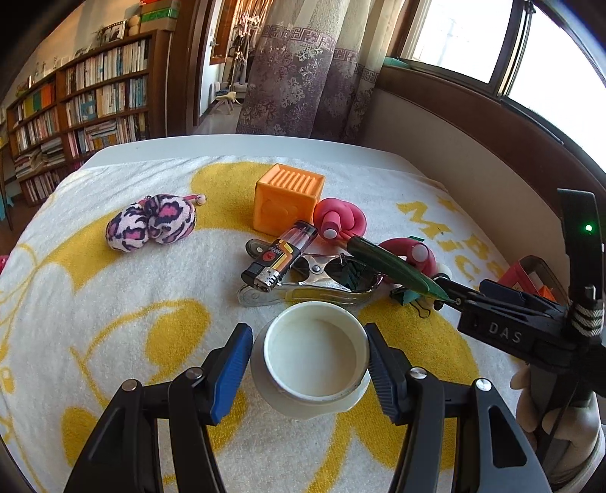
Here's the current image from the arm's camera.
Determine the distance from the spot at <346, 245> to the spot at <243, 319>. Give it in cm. They're about 10.4 centimeters apart.
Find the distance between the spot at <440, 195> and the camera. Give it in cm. About 40.3 centimeters from the camera.
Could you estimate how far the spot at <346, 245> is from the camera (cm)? Looks like 19.7 centimeters.
